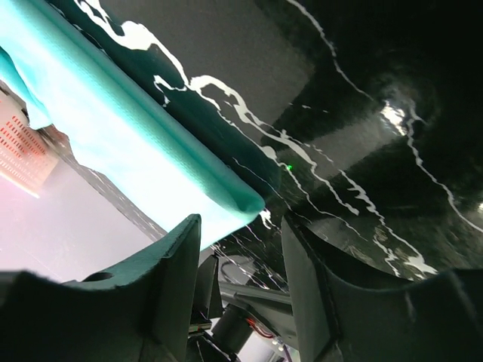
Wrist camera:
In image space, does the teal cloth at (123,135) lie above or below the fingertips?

The teal cloth at (123,135) appears above the fingertips in the photo.

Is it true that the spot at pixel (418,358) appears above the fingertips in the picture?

No.

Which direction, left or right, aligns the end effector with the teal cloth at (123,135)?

The teal cloth? left.

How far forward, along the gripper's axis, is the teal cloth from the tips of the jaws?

About 57 mm, forward only.

